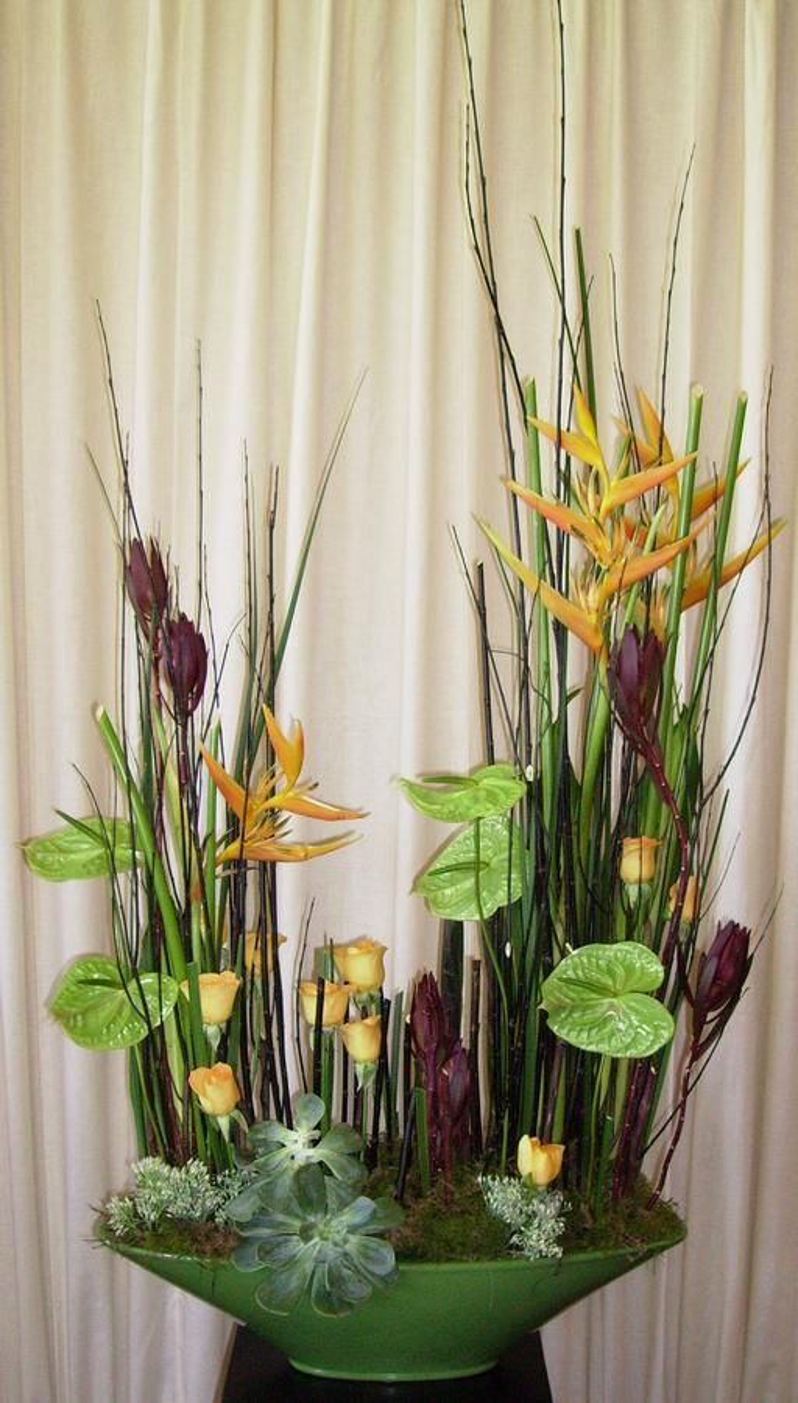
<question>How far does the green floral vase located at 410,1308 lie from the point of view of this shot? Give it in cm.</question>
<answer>About 192 cm</answer>
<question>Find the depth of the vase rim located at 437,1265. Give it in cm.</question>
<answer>About 190 cm</answer>
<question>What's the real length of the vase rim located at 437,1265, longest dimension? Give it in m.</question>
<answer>About 0.54 m</answer>
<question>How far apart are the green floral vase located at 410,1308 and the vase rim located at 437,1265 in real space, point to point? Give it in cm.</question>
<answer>About 5 cm</answer>
